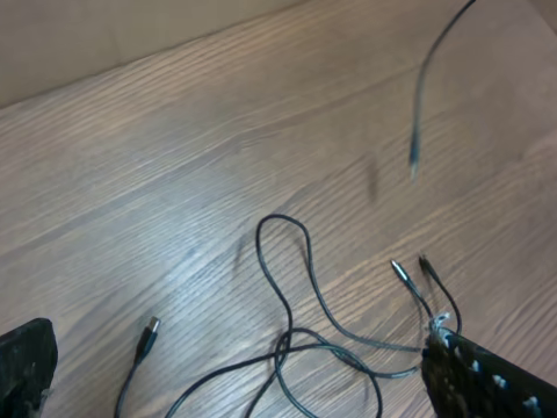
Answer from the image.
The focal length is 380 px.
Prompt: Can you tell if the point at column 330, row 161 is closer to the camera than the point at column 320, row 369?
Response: nope

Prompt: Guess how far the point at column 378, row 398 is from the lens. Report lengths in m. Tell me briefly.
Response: I'd say 0.44m.

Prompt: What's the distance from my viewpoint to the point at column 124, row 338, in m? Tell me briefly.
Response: Around 0.39m.

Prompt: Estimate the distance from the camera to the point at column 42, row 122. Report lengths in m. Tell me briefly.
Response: Maybe 0.43m.

